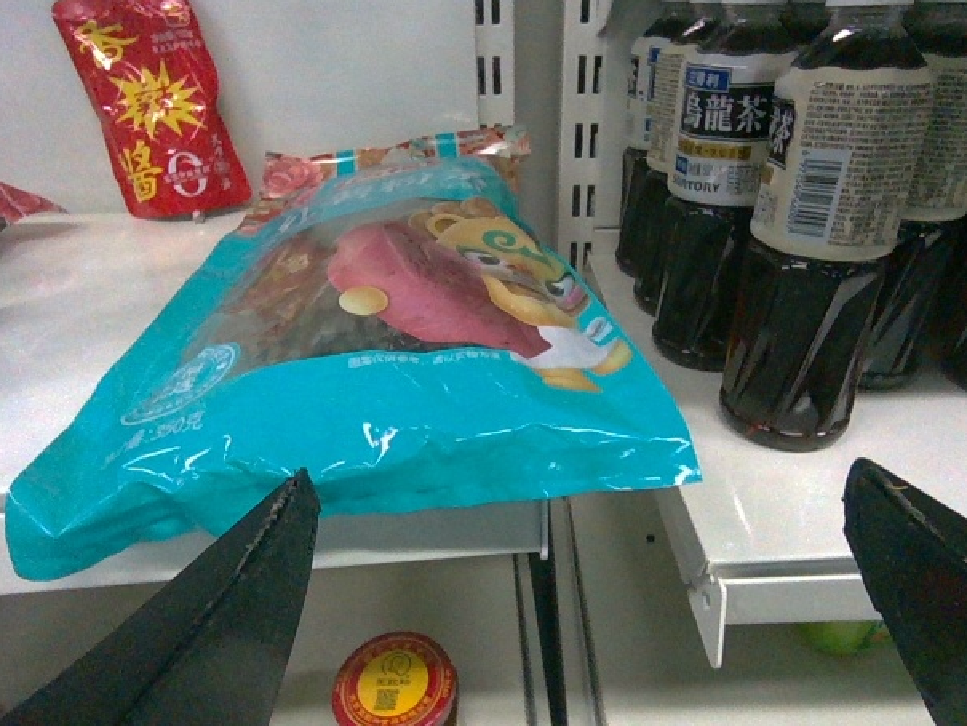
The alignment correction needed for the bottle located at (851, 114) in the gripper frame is 4.6 in right and 1.1 in up.
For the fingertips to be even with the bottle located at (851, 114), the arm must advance 7.2 in.
